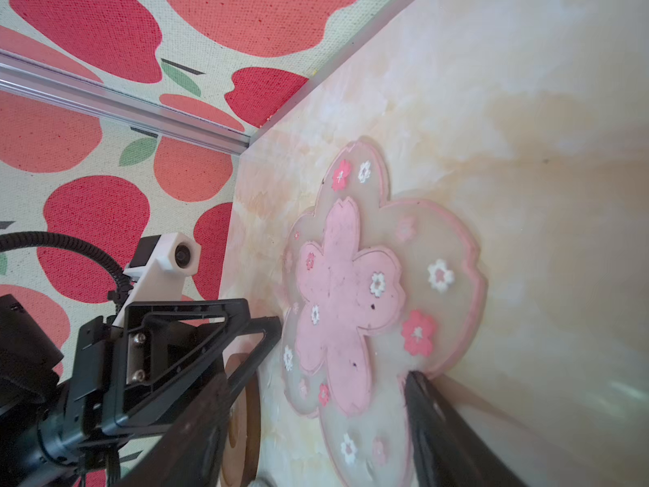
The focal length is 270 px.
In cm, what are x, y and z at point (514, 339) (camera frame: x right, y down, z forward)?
(5.1, 2.4, 7.5)

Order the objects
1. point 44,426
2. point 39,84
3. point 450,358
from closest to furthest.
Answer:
1. point 450,358
2. point 44,426
3. point 39,84

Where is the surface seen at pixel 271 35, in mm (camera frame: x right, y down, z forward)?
(-46, -169, 228)

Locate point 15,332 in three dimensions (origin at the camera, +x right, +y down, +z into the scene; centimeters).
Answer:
(-20.7, 5.5, 17.8)

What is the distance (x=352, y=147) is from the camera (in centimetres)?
15.4

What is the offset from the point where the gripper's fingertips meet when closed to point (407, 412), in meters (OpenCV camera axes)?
(0.033, 0.008, 0.002)

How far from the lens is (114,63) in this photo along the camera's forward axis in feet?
1.041

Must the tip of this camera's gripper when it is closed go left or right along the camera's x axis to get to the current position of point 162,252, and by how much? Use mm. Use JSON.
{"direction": "left", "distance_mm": 132}

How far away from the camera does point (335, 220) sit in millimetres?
158

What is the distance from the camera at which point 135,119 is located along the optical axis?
0.407m

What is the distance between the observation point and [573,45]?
2.80 inches

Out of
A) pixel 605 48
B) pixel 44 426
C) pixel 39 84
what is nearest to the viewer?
pixel 605 48

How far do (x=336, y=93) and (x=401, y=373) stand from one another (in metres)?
0.160

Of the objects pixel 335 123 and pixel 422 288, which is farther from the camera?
pixel 335 123

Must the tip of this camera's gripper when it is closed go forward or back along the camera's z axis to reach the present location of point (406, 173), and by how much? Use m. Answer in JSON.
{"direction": "forward", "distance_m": 0.020}

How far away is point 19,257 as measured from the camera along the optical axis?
1.236ft

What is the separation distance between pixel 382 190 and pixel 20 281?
53.7 centimetres

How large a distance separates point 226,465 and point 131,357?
167mm

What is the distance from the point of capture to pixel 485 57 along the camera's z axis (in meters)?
0.092

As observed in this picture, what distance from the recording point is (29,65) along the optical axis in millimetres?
334

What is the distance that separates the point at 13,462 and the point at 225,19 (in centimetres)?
32.8

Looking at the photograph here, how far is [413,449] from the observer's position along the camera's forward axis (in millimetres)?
91

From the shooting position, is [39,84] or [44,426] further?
[39,84]

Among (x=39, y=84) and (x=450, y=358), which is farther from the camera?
(x=39, y=84)

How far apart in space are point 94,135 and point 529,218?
550 mm

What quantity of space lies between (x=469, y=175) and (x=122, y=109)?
0.496m

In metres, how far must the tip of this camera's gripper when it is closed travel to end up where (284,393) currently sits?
0.106
